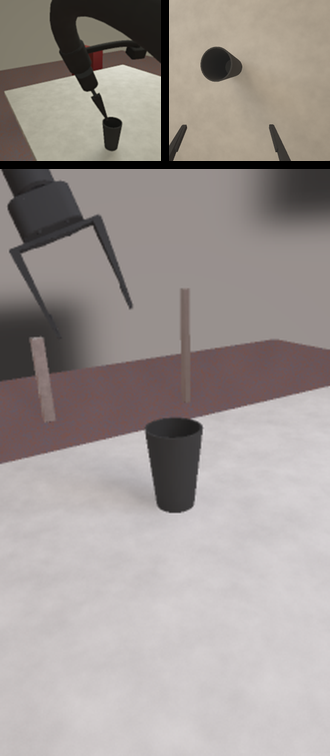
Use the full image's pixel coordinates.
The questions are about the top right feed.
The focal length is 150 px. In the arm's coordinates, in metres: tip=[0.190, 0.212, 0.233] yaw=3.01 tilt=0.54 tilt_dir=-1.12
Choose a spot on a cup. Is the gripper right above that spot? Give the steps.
Cup: at (219, 64)
Going straight down, the gripper lands at: (260, 97)
Gap right in the image ≈ -0.096 m
Gap up in the image ≈ 0.083 m
Image right, in the arm's axes = (cos(yaw), sin(yaw)) = (cos(3.01), sin(3.01)) = (-0.991, 0.131)
Image up, in the arm's axes = (-sin(yaw), cos(yaw)) = (-0.131, -0.991)
Move = gap right · image right + gap up · image up = -0.096 · (-0.991, 0.131) + 0.083 · (-0.131, -0.991) = (0.084, -0.095) m
Target = tip + move = (0.190, 0.212) + (0.084, -0.095) = (0.274, 0.117) m
Distance to move = √(0.084² + (-0.095)²) = 0.127 m
Lined up (within 0.02 m)? 0.127 ≥ 0.02, so no
